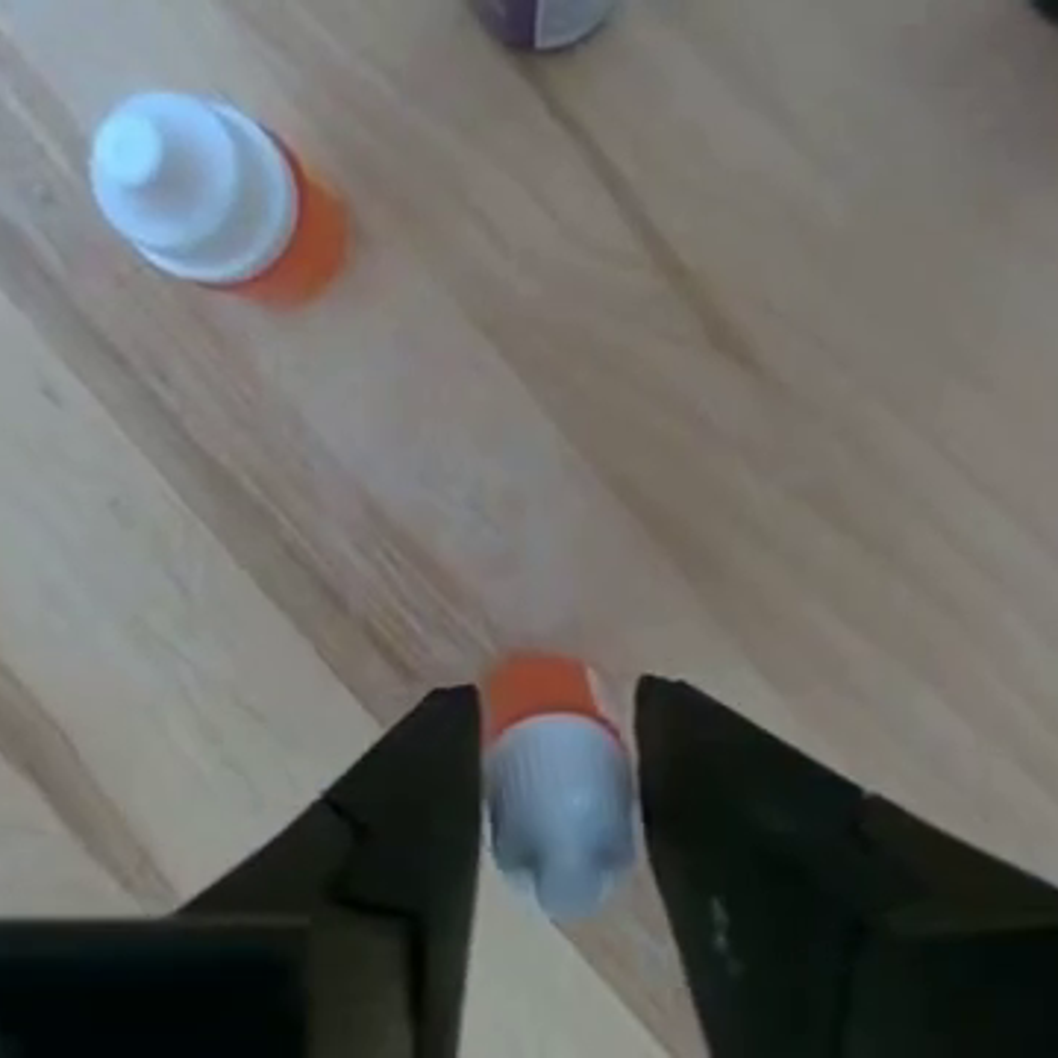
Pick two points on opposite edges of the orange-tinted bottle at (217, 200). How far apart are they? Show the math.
Physical size: about 1.7 cm
Edge pixels: (157, 264), (276, 138)
Apparent size = sqrt((276 - 157)^2 + (264 - 138)^2) = 173 px
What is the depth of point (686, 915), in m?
0.090
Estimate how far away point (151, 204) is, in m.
0.083
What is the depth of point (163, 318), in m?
0.128
